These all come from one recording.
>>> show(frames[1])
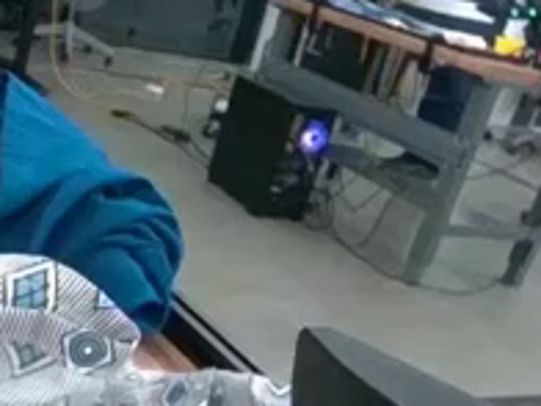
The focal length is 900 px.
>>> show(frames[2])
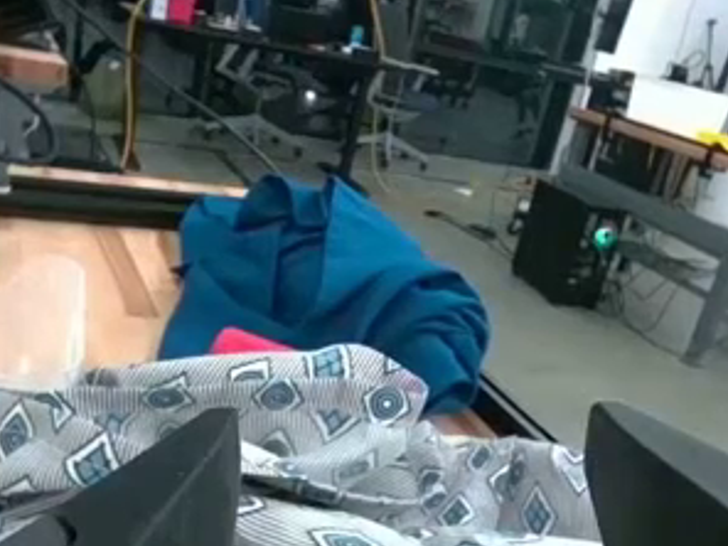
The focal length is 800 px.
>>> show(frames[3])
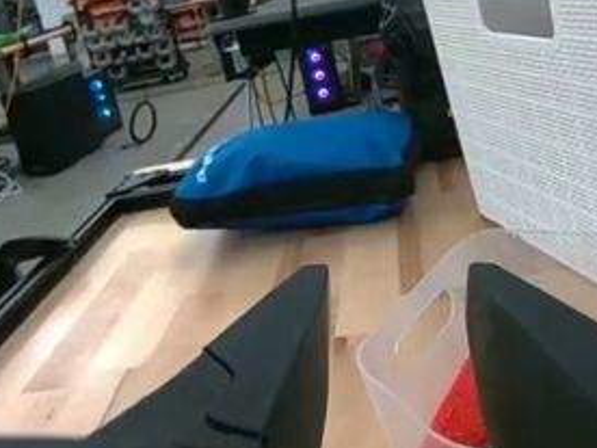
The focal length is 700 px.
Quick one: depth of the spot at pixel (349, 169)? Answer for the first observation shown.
3.65 metres

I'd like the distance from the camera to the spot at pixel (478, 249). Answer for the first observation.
3.96 metres

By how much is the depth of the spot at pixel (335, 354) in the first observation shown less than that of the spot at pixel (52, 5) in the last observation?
5.50 metres

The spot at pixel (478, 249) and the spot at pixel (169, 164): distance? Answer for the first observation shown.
1.29 metres

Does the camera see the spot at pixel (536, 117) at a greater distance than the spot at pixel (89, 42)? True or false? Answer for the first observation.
false

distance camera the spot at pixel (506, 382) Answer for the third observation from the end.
2.82 metres

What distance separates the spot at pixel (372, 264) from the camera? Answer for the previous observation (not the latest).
0.54 metres

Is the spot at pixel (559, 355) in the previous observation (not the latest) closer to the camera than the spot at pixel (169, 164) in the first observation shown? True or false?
true

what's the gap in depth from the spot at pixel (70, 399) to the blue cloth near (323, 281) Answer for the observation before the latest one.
0.20 metres

